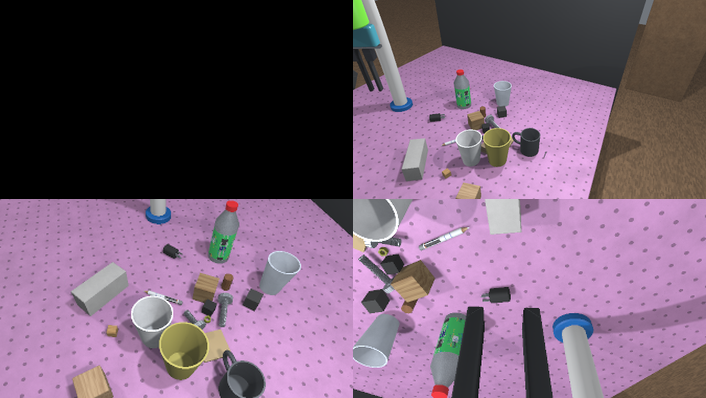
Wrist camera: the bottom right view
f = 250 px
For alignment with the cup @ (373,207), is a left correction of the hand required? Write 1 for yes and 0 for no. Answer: 1
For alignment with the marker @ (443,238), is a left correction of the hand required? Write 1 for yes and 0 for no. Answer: 1
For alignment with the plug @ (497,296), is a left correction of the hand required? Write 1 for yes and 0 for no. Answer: 1
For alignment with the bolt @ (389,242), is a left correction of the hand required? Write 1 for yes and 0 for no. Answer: 1
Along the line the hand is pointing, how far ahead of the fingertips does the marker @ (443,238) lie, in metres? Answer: 0.33m.
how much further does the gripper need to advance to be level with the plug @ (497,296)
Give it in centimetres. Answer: 31cm.
